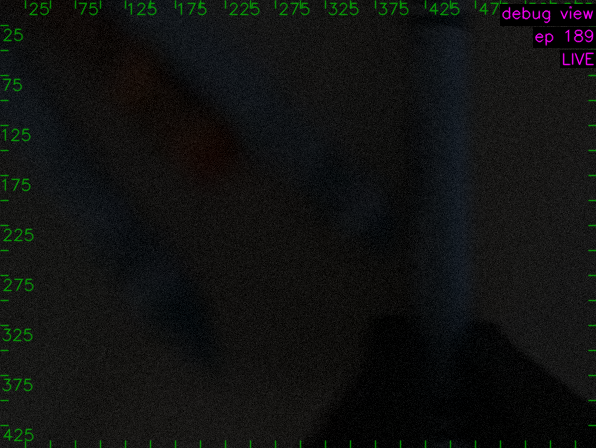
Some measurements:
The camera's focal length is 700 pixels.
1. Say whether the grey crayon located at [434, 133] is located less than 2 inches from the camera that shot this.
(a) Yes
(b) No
b
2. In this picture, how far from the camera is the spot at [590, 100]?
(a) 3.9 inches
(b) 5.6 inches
a
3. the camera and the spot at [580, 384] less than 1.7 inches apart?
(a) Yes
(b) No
b
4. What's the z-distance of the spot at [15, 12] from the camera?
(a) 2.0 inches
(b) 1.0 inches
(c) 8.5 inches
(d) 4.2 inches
d
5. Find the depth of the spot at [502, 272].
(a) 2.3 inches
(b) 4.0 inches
b
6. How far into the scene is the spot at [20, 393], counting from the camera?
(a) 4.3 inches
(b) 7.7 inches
a
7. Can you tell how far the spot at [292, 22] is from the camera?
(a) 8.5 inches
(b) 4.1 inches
b
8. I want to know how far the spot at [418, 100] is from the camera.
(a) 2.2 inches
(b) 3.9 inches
b
